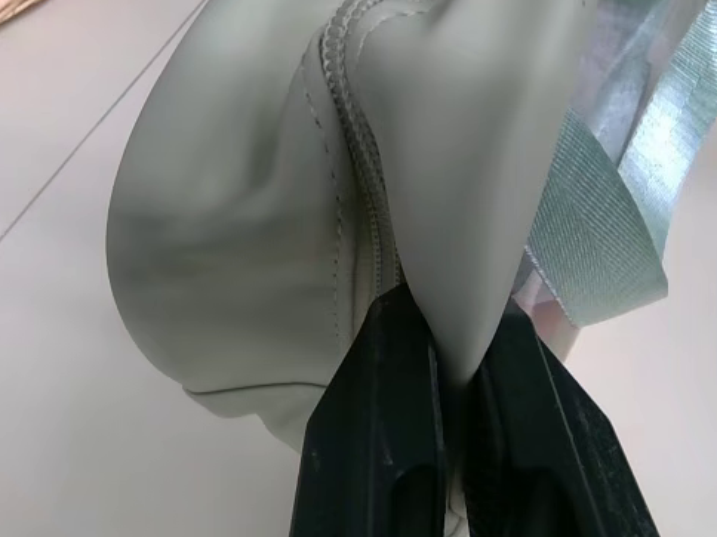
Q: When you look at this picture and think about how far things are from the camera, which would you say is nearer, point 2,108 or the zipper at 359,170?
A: The zipper at 359,170.
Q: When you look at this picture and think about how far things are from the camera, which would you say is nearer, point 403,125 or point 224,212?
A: Point 403,125.
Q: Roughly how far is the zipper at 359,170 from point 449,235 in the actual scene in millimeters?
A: About 23 millimetres.
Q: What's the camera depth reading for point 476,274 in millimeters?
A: About 67 millimetres.
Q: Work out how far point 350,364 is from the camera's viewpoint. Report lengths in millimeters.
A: About 67 millimetres.
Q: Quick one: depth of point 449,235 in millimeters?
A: About 67 millimetres.
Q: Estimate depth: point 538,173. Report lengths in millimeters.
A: About 67 millimetres.
